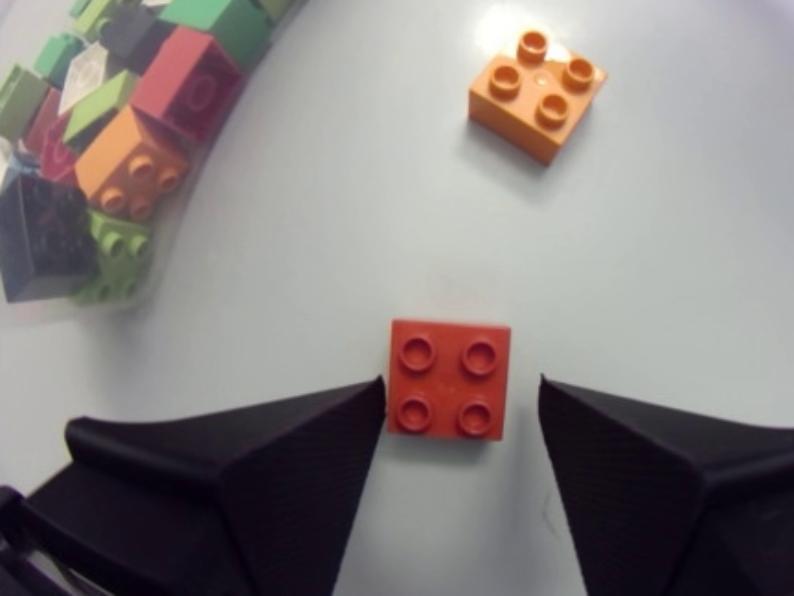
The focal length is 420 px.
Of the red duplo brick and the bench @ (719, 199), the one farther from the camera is the bench.
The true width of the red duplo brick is 1.2in.
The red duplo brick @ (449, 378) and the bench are 4.5in apart.
